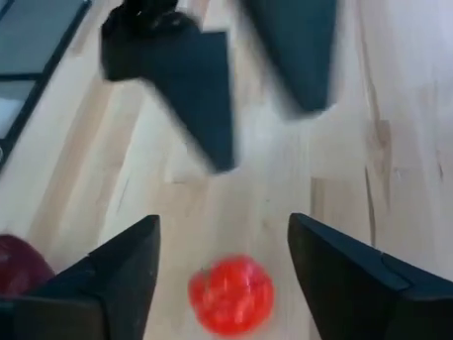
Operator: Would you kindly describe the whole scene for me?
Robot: A light wooden surface fills most of the view, with a bright red, round object near the bottom and a dark red, rounded object partly visible at the left edge. Dark gripper fingers reach in from the bottom corners, and another blurry dark pair of jaws hangs at the top. A dark-framed, greyish item sits in the upper left corner.
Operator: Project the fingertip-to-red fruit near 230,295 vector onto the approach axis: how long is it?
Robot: 57 millimeters forward.
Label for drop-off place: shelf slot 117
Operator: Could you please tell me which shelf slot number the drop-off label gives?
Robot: Shelf slot 117
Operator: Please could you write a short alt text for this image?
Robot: Dark gripper fingers on either side of a red, round object on a pale wooden surface.
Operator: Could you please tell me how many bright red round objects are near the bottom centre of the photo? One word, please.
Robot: One
